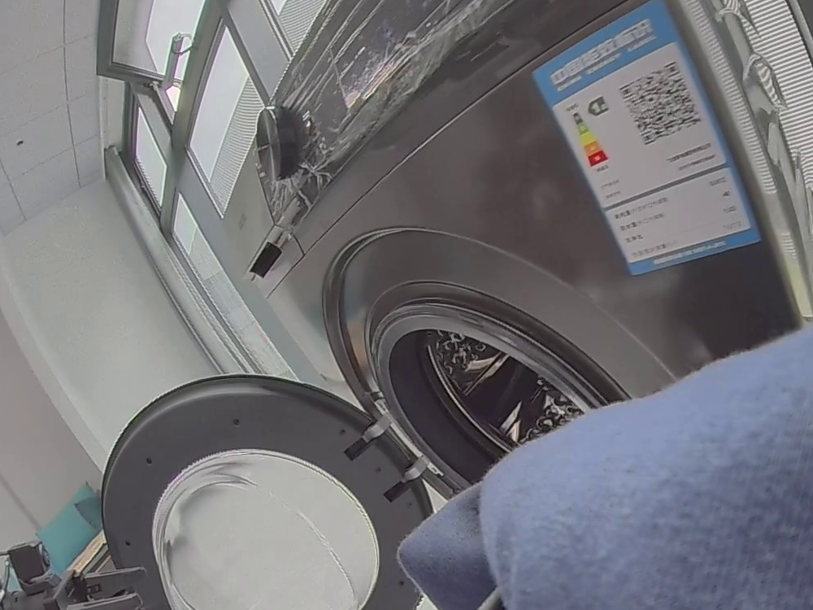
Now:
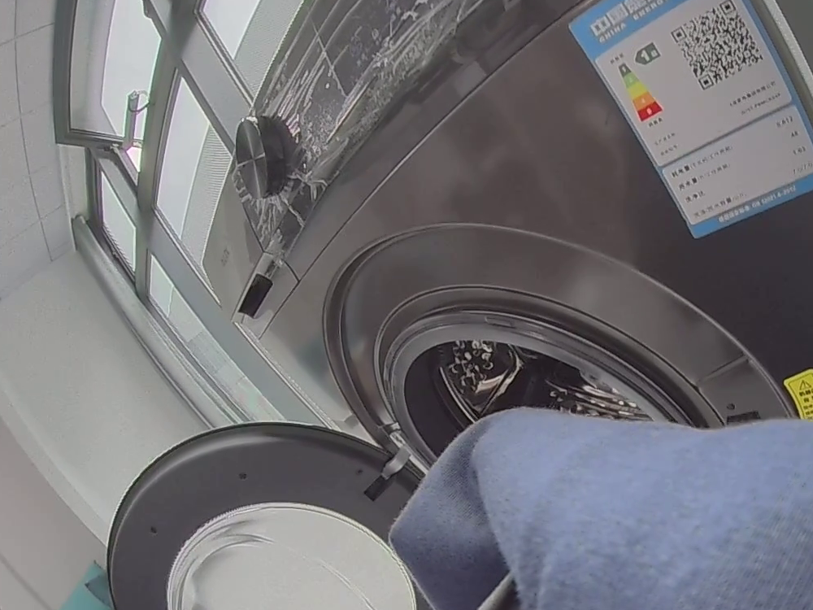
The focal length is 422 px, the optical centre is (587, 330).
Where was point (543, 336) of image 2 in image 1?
[508, 338]
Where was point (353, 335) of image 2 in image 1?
[349, 308]
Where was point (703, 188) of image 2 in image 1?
[641, 232]
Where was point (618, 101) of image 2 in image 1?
[571, 145]
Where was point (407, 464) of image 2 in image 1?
[388, 430]
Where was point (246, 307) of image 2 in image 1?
[257, 269]
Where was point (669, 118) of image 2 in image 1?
[614, 166]
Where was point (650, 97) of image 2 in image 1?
[598, 145]
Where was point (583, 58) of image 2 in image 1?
[543, 103]
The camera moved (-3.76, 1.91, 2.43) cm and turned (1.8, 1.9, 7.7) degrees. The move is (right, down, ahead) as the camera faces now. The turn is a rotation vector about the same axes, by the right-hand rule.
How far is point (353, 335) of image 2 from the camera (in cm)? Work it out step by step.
Same point in image 1: (349, 308)
Lens distortion: too large to triangulate
Estimated depth ≈ 36.0 cm
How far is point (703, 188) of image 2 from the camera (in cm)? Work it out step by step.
Same point in image 1: (641, 232)
Lens distortion: small
With the camera's turn undone = (641, 232) rotated by (-1.8, -1.9, -7.7) degrees = (614, 241)
Disparity in x = 614 - 703 = -89 px
Pixels from centre = 614 - 587 = 27 px
Depth = (focal length × move right - pixels from centre × move ahead) / disparity = (422 × (-3.76) - 27 × 2.43) / (-89) = (-1586.72 - 65.61) / (-89) = -1652.33 / (-89) = 18.6 cm
